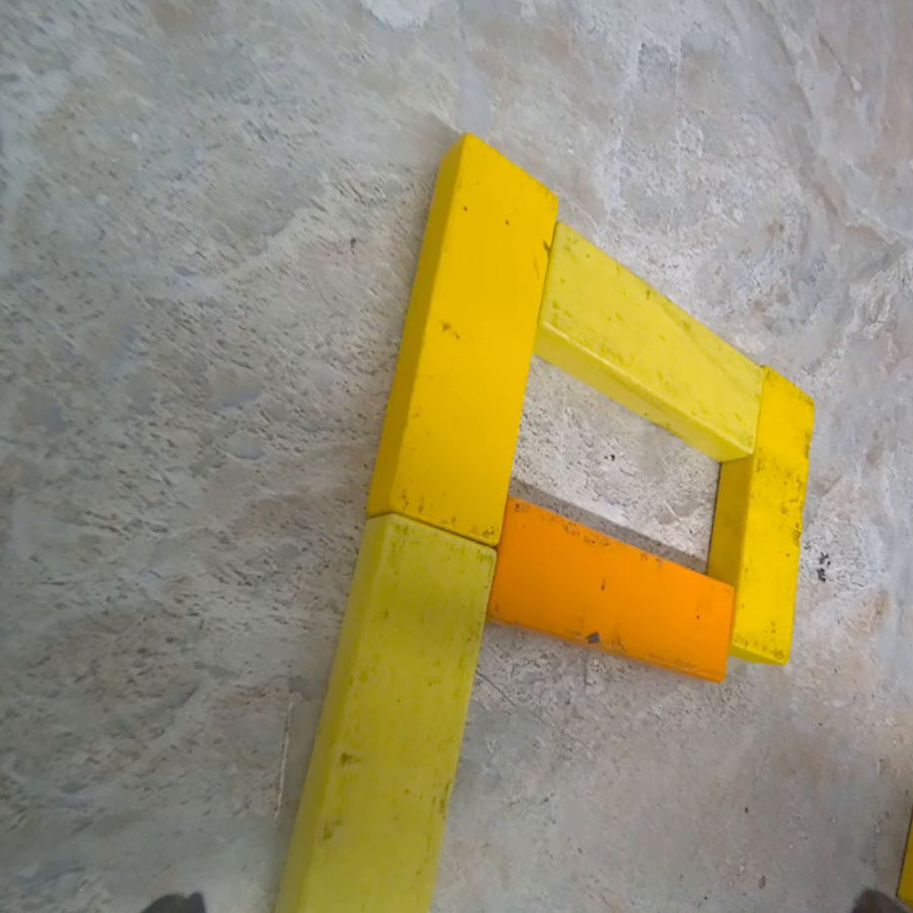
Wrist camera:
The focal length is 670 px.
> From where this photo was taken, how far away is the orange block at (613,603)?
Options: 17 cm | 27 cm | 11 cm | 7 cm
17 cm
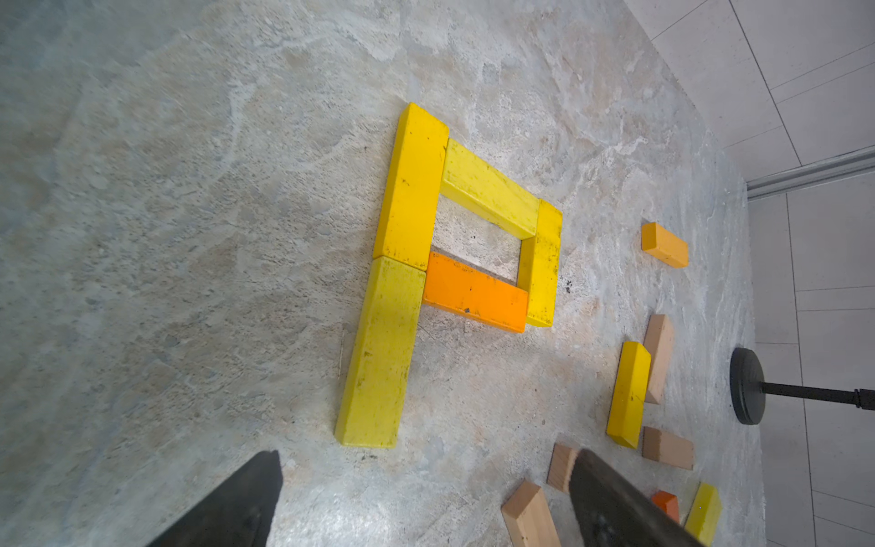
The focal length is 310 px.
> From where this photo was taken, how far away is the orange bar at (475,292)?
Options: 13 cm | 19 cm | 28 cm
19 cm
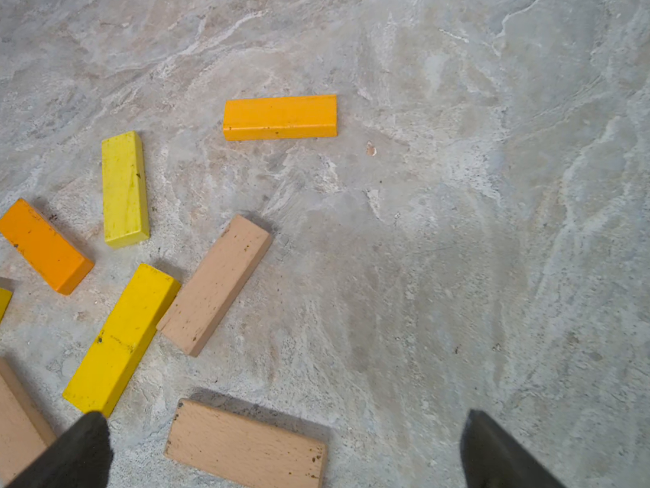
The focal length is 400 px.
> From where this photo was taken, how far away is the tan block at (248,452)?
Options: 22 cm | 33 cm
22 cm
